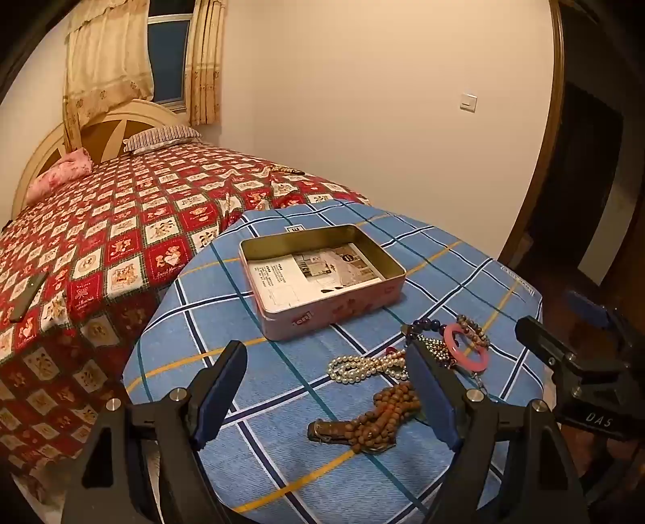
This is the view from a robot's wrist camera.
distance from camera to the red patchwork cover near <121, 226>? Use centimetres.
42.8cm

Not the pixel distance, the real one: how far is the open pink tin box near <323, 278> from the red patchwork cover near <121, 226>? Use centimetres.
49.5cm

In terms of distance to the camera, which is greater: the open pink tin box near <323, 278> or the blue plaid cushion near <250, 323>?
the open pink tin box

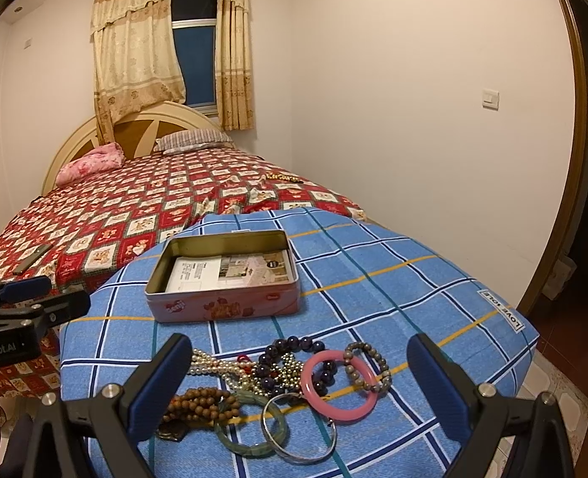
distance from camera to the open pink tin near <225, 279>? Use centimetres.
37.6cm

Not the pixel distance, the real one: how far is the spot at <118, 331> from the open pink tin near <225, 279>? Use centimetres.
17.9cm

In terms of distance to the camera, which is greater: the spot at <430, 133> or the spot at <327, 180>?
the spot at <327, 180>

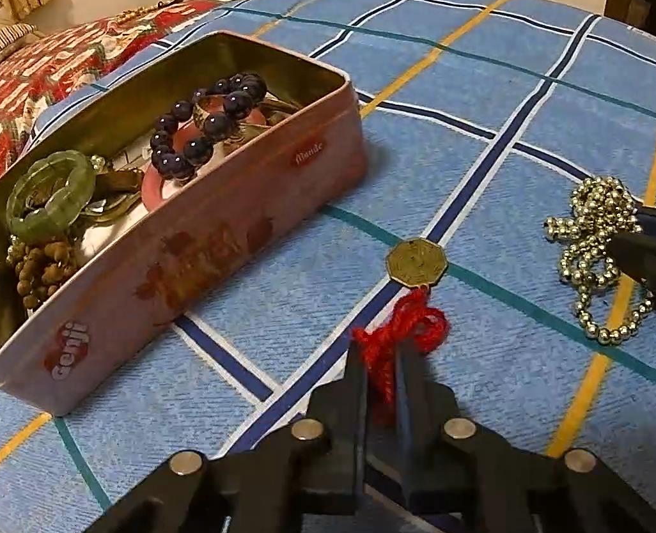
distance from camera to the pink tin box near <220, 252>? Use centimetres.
14.9cm

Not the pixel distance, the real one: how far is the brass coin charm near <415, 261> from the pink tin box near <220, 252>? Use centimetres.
7.5cm

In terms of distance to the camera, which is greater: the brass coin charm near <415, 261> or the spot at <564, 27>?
the spot at <564, 27>

